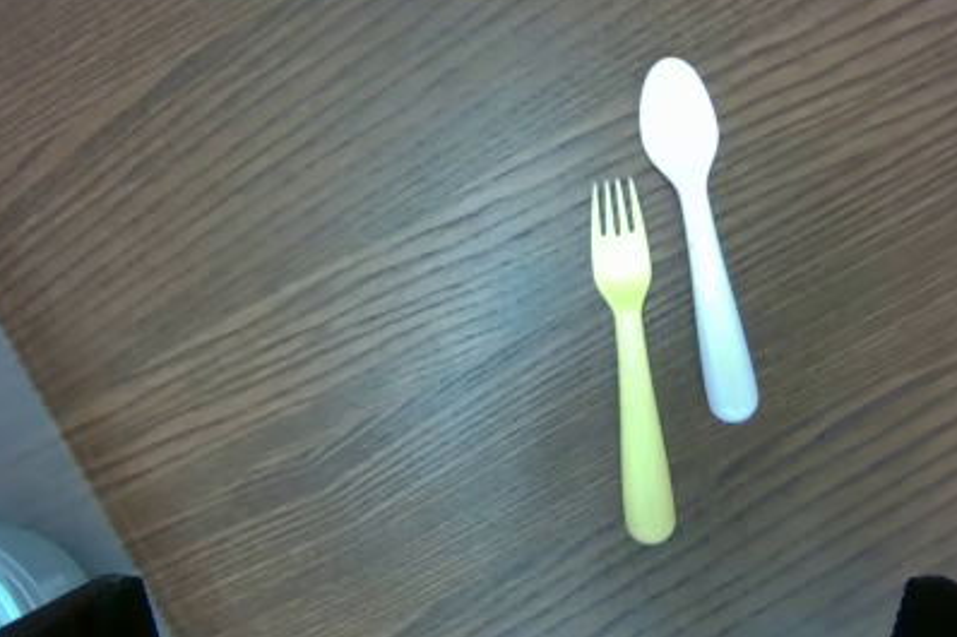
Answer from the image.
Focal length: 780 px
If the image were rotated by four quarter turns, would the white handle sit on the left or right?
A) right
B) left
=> A
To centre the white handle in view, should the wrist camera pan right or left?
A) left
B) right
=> B
